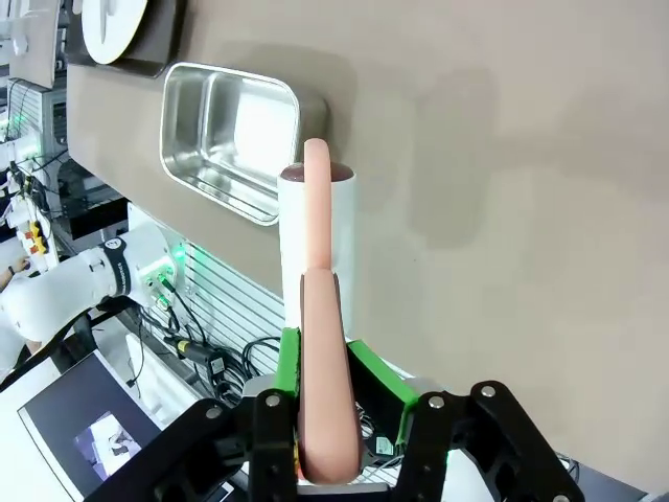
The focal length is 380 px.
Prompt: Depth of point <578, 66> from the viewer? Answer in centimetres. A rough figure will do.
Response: 20 centimetres

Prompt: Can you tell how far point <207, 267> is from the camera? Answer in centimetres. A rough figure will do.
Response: 74 centimetres

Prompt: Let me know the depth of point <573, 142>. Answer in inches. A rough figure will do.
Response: 9 inches

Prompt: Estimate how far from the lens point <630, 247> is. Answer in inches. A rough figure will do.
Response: 9 inches

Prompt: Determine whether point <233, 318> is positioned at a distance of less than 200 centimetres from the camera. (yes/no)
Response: Yes

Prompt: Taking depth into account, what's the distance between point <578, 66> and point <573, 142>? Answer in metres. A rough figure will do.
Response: 0.06 metres

